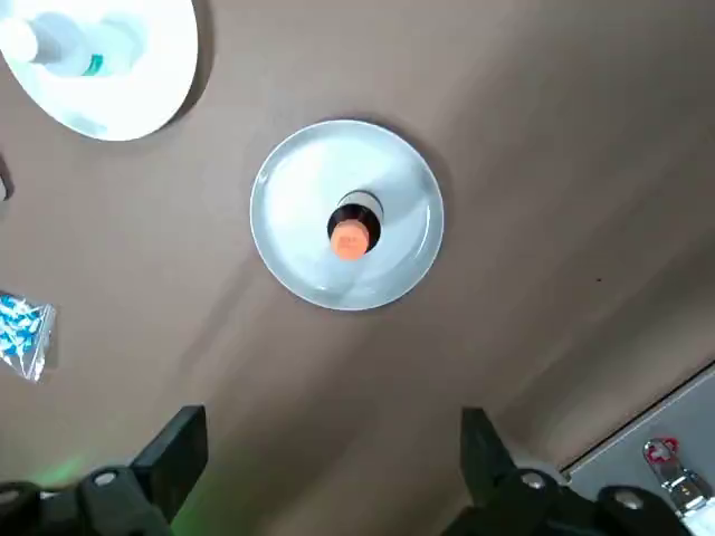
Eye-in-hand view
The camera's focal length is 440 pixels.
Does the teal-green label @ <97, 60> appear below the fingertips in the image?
No.
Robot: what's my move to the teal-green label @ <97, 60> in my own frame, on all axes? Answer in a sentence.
Your fingertips get to the teal-green label @ <97, 60> if you move the hand 210 mm left, 199 mm up and 218 mm forward.
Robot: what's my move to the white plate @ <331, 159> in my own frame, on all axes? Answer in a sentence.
Your fingertips get to the white plate @ <331, 159> if you move the hand 23 mm left, 125 mm up and 265 mm forward.
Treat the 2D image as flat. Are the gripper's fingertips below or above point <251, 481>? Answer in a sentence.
The gripper's fingertips appear above point <251, 481> in the 2D image.
